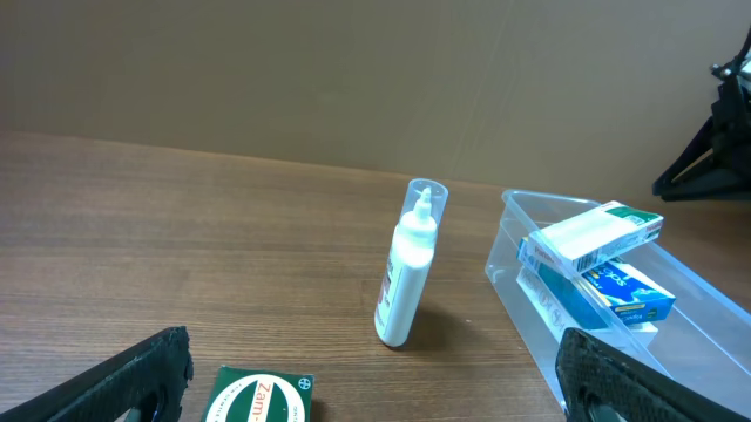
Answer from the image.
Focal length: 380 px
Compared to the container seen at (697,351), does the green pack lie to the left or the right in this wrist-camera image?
left
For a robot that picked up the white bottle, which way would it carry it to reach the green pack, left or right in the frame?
left
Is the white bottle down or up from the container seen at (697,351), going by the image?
up
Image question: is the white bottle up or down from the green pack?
up
